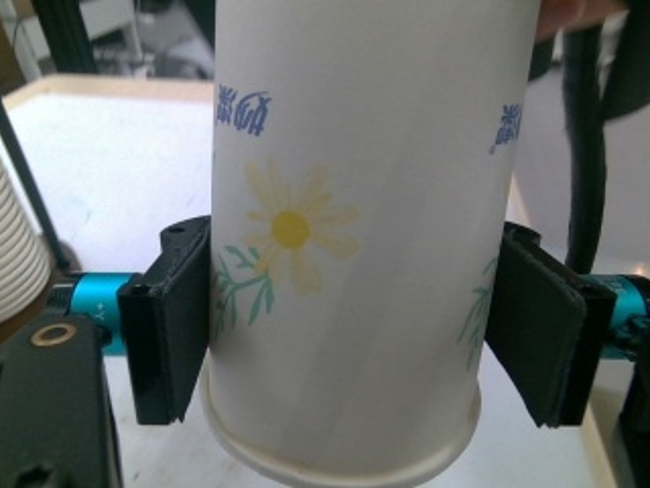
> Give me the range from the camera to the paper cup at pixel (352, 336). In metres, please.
0.077
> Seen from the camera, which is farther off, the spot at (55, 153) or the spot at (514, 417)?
spot at (55, 153)
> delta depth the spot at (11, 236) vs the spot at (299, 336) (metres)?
0.133
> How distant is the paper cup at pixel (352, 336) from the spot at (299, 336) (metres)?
0.009
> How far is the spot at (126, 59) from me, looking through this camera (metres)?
2.432
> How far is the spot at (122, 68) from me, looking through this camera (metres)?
2.332
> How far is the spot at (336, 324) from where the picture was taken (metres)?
0.076
